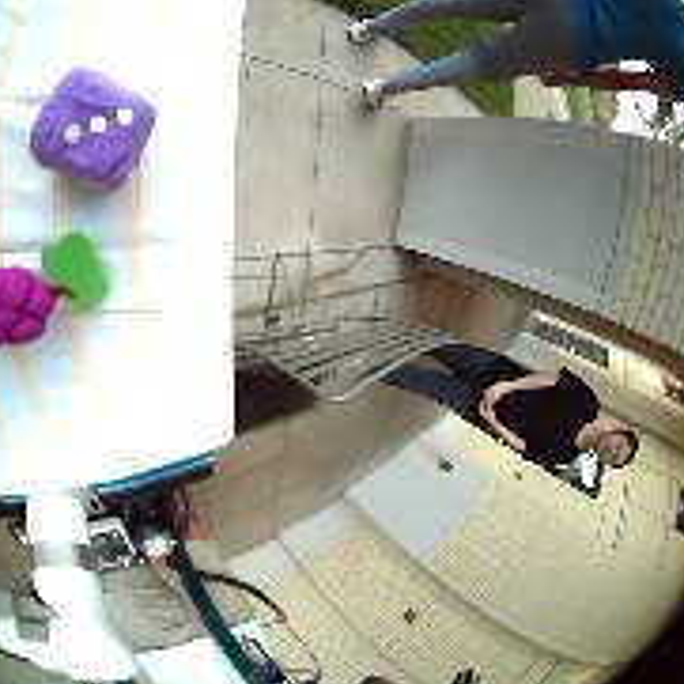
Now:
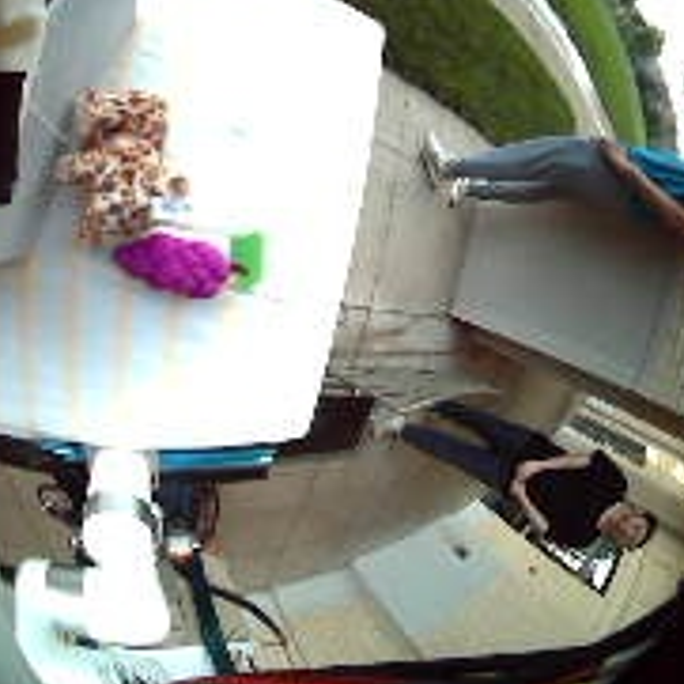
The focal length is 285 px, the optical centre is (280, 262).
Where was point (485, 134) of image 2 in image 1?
[415, 52]
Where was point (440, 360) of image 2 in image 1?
[390, 291]
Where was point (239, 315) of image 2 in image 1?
[96, 343]
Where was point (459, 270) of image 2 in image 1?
[398, 197]
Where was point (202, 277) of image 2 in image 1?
[6, 321]
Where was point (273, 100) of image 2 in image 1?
[74, 35]
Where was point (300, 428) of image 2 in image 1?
[225, 437]
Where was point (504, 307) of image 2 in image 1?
[450, 232]
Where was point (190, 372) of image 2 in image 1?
[68, 416]
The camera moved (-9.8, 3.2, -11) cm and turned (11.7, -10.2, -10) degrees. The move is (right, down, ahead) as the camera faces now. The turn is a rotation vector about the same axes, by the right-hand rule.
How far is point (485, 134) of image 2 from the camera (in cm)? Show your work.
Same point in image 1: (415, 52)
Lens distortion: too large to triangulate
Depth ≈ 149.2 cm
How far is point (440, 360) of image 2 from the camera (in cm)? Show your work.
Same point in image 1: (390, 291)
Lens distortion: too large to triangulate
Depth ≈ 164.7 cm
